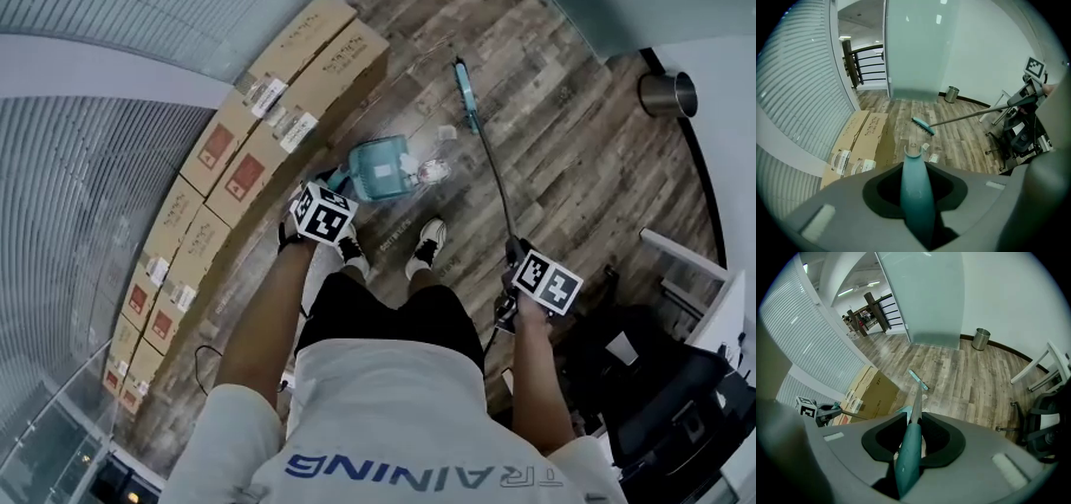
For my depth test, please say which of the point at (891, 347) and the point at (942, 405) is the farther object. the point at (891, 347)
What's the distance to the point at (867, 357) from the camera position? around 158 cm
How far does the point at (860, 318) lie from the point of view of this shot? around 224 cm
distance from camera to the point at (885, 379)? around 66 cm
